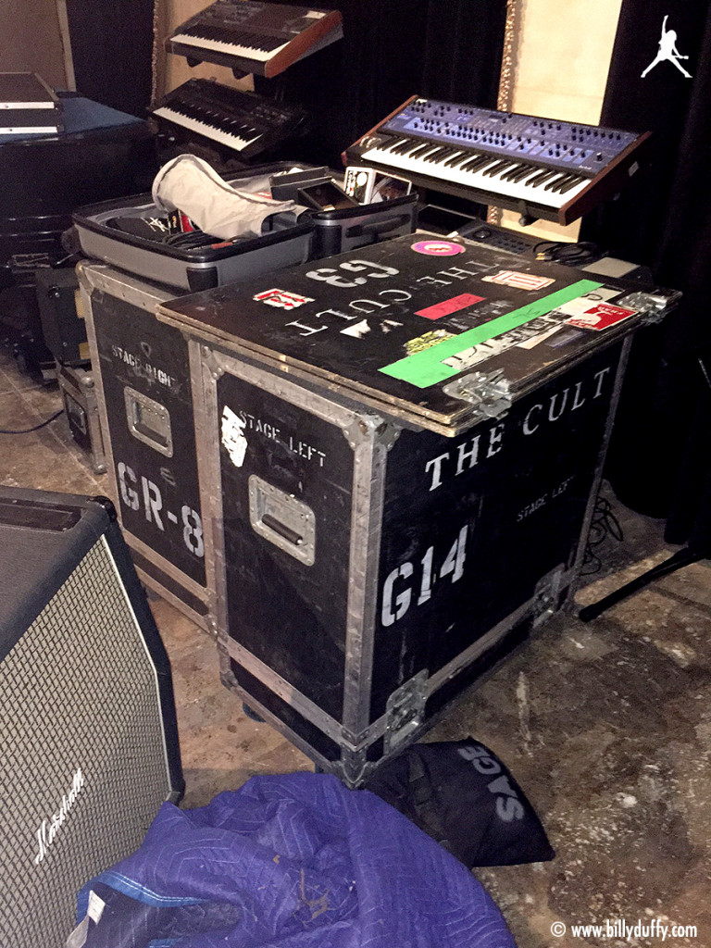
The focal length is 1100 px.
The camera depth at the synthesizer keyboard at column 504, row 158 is 11 feet.
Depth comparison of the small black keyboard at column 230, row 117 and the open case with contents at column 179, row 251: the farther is the small black keyboard.
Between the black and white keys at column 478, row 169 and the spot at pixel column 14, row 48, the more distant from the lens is the spot at pixel column 14, row 48.
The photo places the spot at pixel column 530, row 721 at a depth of 10 feet.
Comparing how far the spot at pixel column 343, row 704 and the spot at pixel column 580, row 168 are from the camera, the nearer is the spot at pixel column 343, row 704.
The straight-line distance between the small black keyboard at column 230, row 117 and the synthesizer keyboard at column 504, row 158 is 6 feet.
